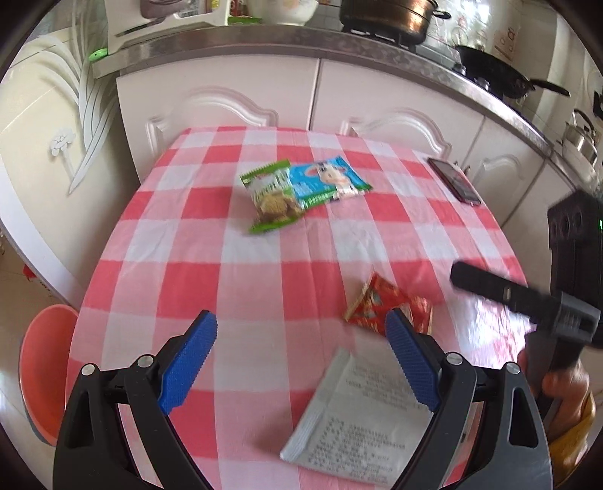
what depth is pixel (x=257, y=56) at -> Pixel (x=257, y=56) has a depth from the camera of 11.3 in.
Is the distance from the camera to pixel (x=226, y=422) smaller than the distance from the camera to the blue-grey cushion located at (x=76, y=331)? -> I can't find the blue-grey cushion in this picture.
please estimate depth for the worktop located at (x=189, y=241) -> From the lens, the worktop located at (x=189, y=241) is about 8.4 in away.
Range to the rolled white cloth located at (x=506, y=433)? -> The camera can't see the rolled white cloth from here.
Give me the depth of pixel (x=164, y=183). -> The range from the camera to pixel (x=164, y=183) is 10.4 in.
